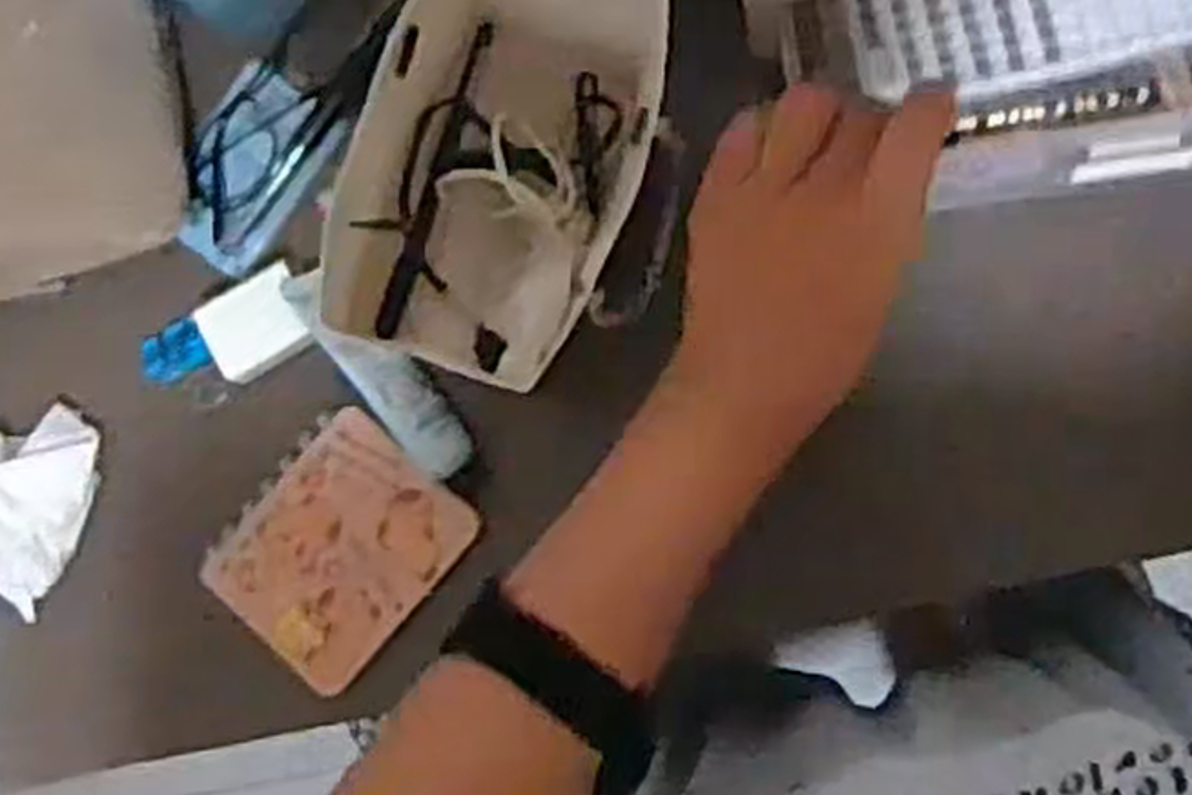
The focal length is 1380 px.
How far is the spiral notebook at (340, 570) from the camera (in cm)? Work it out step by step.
Opposite edges: (413, 463), (259, 640)
Actual size ≈ 10.1 cm
Size in the image = √((413 − 259)² + (640 − 463)²) = 235 px
Depth = focal length × actual size ÷ size in the image = 1380 × 10.1 ÷ 235 = 59.3 cm
